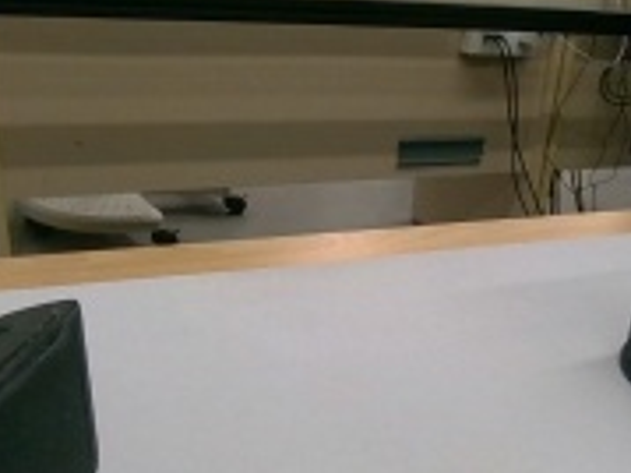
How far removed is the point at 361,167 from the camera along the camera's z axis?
1633 mm

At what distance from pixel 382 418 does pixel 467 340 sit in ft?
0.28

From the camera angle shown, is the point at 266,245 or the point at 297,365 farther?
the point at 266,245

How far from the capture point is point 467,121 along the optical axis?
165.8 centimetres

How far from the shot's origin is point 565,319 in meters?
0.41

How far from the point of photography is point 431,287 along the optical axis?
17.22 inches

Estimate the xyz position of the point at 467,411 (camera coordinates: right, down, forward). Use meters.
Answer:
(0.065, 0.075, 0.320)

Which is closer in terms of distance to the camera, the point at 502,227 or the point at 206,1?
the point at 502,227

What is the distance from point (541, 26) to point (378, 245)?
0.89 meters

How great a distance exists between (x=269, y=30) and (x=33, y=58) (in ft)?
1.35

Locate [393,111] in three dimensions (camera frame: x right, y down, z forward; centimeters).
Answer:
(16.4, -25.8, 159.9)

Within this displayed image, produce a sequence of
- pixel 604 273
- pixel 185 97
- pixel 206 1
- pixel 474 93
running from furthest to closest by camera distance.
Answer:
pixel 474 93, pixel 185 97, pixel 206 1, pixel 604 273

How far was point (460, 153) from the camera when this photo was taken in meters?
1.68

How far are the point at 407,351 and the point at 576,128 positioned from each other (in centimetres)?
152.0

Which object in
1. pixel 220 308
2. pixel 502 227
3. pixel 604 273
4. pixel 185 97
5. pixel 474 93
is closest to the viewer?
pixel 220 308

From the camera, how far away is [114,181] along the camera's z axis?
58.18 inches

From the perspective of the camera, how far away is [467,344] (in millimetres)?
376

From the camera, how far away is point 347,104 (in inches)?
61.45

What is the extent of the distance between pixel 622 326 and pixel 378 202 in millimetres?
2053

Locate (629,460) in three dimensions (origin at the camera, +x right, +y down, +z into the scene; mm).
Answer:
(125, 89, 290)

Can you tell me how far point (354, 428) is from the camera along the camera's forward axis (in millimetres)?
304

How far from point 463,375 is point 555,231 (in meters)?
0.28

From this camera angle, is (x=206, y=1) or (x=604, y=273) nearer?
(x=604, y=273)
